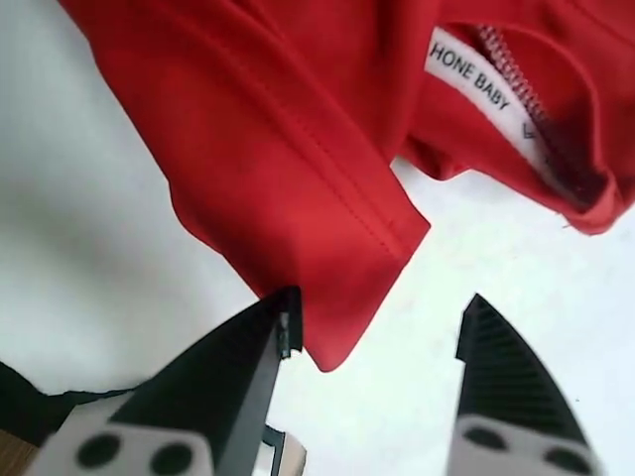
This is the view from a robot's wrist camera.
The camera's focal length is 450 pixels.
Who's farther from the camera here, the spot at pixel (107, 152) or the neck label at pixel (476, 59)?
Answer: spot at pixel (107, 152)
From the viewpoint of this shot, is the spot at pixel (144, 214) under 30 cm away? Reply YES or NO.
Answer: YES.
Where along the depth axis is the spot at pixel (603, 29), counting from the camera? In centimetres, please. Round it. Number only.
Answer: 11
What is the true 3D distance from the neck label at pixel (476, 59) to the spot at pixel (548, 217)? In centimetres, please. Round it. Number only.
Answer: 7
